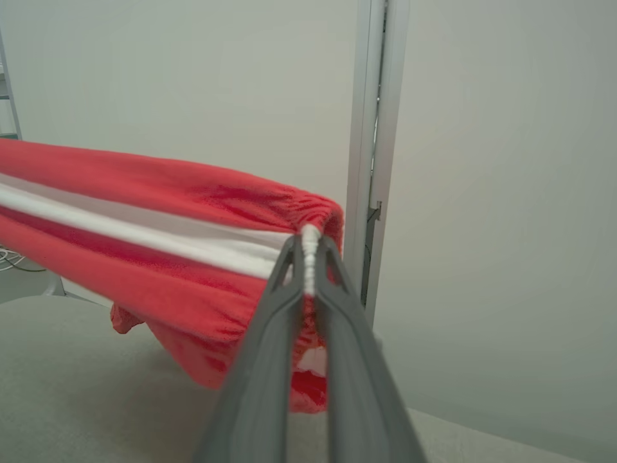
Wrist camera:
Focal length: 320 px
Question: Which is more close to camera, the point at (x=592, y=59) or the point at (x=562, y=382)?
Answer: The point at (x=592, y=59).

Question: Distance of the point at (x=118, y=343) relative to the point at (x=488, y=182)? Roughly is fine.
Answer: Approx. 54 cm.

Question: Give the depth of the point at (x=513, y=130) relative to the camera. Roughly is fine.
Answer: Approx. 40 cm.

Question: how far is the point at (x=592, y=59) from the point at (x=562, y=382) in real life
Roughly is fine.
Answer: Approx. 47 cm.

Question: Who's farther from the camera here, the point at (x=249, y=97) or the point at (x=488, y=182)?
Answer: The point at (x=249, y=97).

